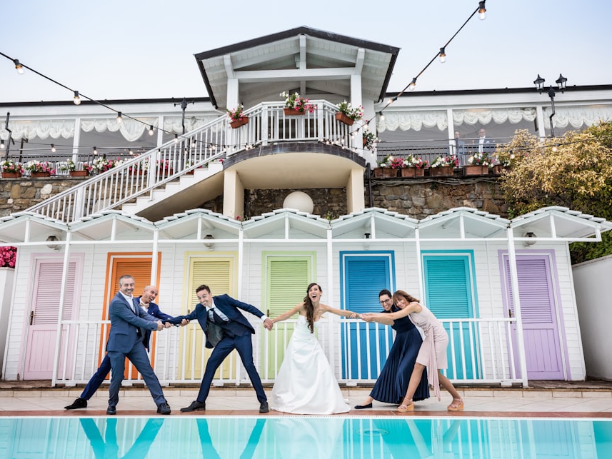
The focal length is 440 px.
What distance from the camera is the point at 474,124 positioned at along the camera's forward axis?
15238mm

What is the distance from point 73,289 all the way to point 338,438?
6.75m

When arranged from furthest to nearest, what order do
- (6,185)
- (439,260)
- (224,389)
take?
(6,185) → (439,260) → (224,389)

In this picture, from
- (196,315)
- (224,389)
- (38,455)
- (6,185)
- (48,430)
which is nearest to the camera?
(38,455)

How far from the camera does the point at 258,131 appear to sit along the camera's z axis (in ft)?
32.5

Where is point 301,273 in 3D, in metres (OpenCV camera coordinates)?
(-0.09, 0.87, 8.71)

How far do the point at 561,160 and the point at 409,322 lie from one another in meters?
6.49

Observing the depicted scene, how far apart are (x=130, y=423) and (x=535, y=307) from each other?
7.34 metres

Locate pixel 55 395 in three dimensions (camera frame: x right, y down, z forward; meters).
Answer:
(-3.86, 2.55, 6.73)

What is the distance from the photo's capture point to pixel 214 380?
300 inches

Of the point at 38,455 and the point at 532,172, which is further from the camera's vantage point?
the point at 532,172

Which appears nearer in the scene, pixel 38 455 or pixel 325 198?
pixel 38 455

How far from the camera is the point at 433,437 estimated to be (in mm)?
4107

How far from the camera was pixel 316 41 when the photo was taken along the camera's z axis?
10865mm

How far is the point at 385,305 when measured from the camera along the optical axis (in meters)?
5.84

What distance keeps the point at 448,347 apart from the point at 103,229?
6.75 meters

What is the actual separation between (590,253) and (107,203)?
10.5 meters

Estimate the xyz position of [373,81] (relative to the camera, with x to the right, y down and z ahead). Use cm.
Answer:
(176, -388, 1168)

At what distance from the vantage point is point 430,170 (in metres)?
11.1

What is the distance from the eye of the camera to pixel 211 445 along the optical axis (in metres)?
3.84

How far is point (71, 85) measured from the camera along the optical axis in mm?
21571

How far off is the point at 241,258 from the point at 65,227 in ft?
10.2

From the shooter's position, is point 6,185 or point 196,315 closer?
point 196,315
